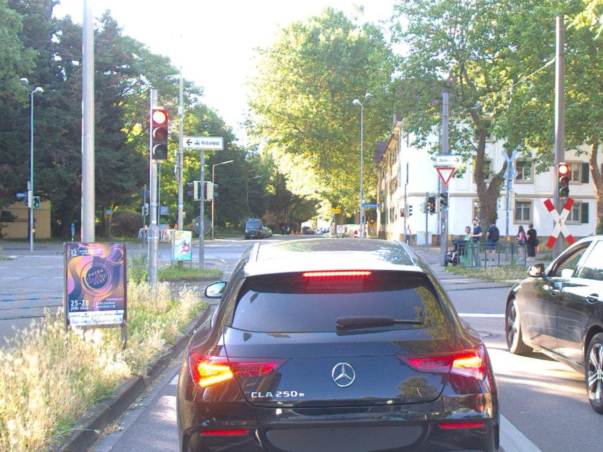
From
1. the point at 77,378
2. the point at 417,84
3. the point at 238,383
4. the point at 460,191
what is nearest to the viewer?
the point at 238,383

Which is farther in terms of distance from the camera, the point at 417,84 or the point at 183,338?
the point at 417,84

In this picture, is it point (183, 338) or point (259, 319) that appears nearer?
point (259, 319)

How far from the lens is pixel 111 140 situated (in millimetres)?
60189

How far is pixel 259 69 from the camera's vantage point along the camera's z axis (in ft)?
214

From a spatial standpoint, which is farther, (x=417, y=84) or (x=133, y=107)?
(x=133, y=107)

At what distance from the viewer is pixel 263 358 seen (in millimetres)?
3700

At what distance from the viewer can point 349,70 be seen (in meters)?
61.9

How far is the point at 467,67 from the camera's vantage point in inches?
1921

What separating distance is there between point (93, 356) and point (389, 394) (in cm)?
473

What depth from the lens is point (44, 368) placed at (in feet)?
20.1

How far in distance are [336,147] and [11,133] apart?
82.0 feet

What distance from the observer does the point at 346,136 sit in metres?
62.5

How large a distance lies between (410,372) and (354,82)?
59.1 meters

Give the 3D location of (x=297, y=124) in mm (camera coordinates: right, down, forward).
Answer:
(-309, -8003, 62872)

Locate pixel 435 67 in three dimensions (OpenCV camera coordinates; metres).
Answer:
(7.62, -8.63, 43.12)

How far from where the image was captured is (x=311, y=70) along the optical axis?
63229 millimetres

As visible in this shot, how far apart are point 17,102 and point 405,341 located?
182ft

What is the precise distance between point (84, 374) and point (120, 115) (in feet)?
192

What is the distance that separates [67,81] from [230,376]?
6254cm

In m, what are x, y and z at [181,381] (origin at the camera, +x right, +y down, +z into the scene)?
(-1.23, 1.52, 7.85)

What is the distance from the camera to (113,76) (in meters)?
62.4

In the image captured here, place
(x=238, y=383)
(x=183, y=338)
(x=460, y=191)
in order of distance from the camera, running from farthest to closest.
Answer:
(x=460, y=191)
(x=183, y=338)
(x=238, y=383)
